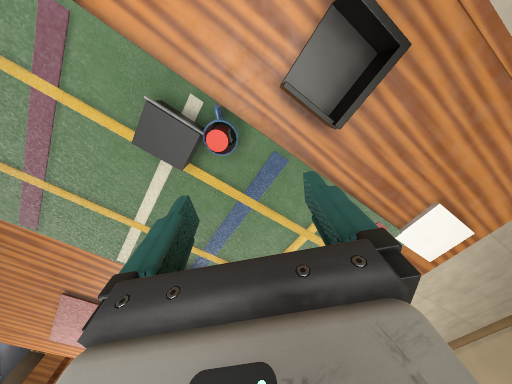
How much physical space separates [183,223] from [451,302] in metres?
3.623

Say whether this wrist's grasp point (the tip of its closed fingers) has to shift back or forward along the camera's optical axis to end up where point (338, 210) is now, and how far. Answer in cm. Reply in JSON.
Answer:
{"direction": "back", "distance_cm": 5.8}

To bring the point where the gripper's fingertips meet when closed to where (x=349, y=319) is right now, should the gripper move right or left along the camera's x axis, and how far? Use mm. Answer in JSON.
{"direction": "right", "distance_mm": 29}

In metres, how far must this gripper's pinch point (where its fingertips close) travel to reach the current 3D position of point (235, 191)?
0.472

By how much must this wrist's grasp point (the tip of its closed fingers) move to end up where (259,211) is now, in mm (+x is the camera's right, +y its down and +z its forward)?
(19, 66, 507)

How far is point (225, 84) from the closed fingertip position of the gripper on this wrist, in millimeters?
460

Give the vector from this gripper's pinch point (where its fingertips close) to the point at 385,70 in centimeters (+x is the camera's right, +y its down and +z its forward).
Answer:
(29.7, -27.8, 25.2)

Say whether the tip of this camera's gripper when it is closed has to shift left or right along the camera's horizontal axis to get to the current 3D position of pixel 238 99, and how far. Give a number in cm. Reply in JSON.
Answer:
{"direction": "left", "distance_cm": 4.3}

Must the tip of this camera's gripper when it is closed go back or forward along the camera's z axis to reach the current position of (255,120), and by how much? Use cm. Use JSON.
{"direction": "forward", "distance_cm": 38.5}

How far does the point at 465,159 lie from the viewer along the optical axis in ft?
1.991

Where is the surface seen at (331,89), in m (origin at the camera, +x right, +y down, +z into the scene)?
(0.206, -0.279, 0.492)

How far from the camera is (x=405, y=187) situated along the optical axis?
65.3 centimetres

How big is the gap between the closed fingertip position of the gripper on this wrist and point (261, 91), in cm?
45.2

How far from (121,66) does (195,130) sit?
0.245m

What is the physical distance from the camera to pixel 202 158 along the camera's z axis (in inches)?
22.50

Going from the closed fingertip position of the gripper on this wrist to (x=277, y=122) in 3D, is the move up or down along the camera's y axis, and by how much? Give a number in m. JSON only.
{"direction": "up", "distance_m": 0.214}

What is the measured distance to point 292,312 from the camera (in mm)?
50

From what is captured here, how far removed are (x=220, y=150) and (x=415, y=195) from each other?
0.723 metres

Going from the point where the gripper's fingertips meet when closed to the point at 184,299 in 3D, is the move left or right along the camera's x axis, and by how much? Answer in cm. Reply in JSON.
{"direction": "left", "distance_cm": 1.6}

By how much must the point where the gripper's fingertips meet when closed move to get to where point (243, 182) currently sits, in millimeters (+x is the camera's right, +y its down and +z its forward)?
(-36, -38, 460)
